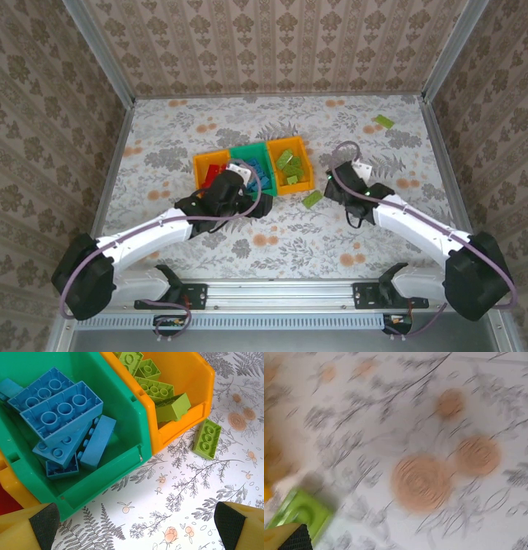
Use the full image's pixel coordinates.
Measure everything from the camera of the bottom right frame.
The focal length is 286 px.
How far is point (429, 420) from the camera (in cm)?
19.4
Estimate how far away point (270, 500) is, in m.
0.20
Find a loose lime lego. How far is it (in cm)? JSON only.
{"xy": [302, 511], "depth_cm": 18.2}
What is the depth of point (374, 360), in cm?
20.8
